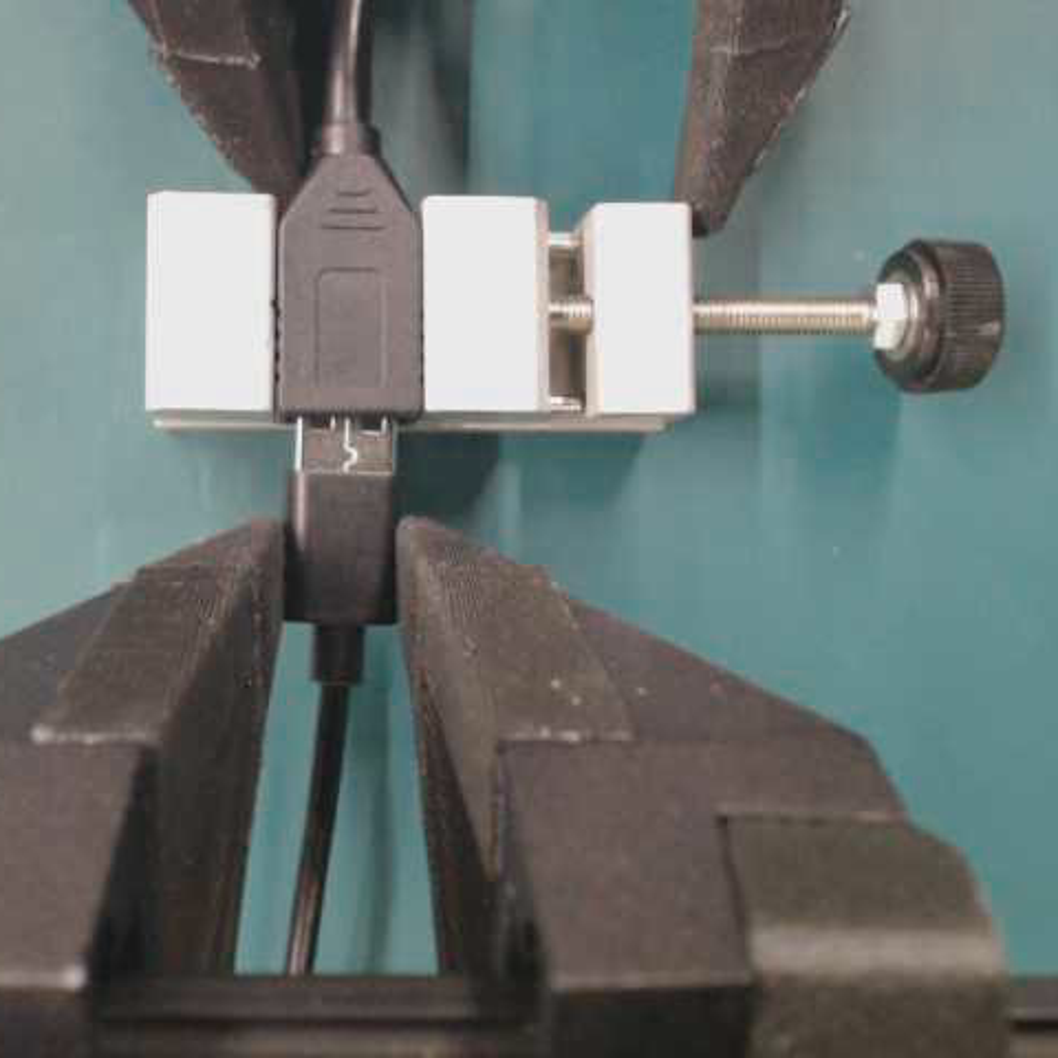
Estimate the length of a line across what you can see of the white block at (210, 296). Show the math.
True size ~ 2.5 cm
Edge pixels: (210, 195), (210, 419)
Apparent size = 419 - 195 = 224 px
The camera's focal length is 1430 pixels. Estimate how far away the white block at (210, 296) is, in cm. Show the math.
Depth = focal length * true size / apparent size = 1430 * 2.5 / 224 = 16.0 cm
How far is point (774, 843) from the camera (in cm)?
7.7
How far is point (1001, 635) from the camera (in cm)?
18.6
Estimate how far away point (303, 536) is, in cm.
16.7
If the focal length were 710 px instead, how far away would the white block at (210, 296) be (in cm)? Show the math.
Depth = focal length * true size / apparent size = 710 * 2.5 / 224 = 7.9 cm
